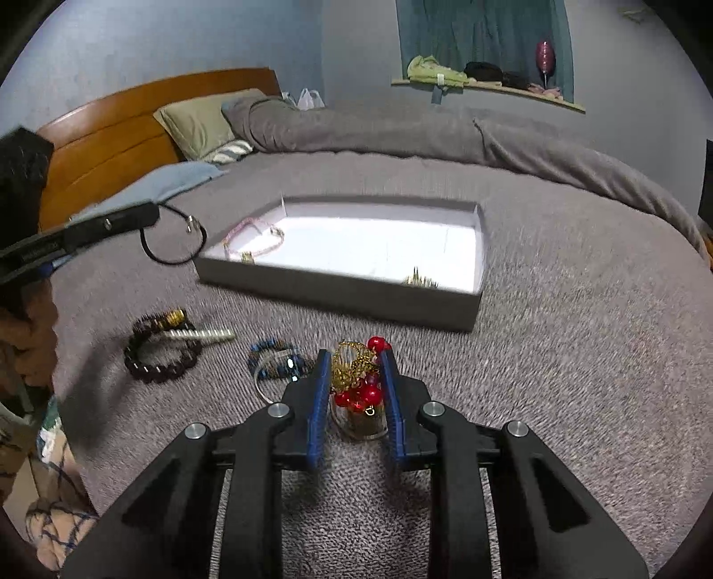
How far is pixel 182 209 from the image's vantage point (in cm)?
56.0

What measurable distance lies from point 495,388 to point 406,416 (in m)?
0.10

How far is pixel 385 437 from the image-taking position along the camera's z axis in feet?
0.42

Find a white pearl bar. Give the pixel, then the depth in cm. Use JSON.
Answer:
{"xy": [205, 335], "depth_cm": 19.6}

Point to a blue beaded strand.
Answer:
[280,368]

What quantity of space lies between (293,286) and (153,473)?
7.21 inches

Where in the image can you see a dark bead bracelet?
(158, 356)

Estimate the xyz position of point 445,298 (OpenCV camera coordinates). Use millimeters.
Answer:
(60, 4, 172)

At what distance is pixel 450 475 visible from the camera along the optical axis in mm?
52

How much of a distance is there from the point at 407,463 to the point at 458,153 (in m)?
0.75

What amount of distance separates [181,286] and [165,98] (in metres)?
1.34

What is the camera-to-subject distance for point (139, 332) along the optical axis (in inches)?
7.79

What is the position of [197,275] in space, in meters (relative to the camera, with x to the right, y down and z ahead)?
(-0.191, -0.021, 0.297)

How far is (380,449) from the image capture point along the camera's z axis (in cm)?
12.3

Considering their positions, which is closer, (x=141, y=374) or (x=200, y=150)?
(x=141, y=374)

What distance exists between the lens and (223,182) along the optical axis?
709 millimetres

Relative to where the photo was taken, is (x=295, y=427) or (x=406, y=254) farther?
(x=406, y=254)

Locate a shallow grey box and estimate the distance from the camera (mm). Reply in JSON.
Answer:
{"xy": [339, 296], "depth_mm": 207}

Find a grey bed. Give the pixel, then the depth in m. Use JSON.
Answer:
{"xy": [579, 312], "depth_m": 0.178}

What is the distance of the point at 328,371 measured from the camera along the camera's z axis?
105 mm

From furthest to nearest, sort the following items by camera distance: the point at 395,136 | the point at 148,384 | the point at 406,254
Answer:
the point at 395,136, the point at 406,254, the point at 148,384

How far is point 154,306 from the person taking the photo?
0.816 feet
